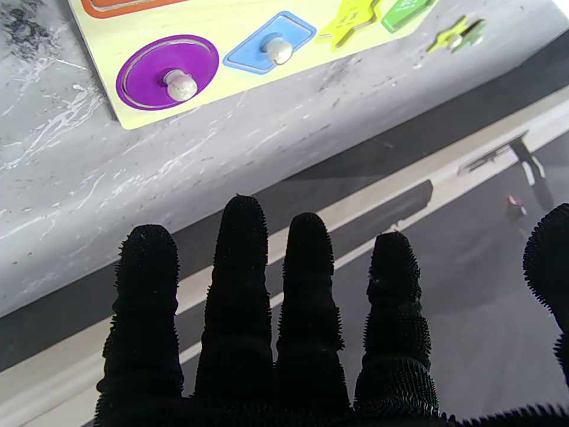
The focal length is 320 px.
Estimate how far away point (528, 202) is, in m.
0.713
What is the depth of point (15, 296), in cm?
33.8
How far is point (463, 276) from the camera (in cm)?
63.3
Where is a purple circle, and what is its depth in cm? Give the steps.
Pixel: (185, 52)
Edge pixels: (120, 96), (215, 48)
Size in pixels = sqrt((215 - 120)**2 + (96 - 48)**2) = 106 px
Physical size ~ 4.9 cm
Depth = focal length * physical size / size in pixels = 320 * 4.9 / 106 = 14.8 cm
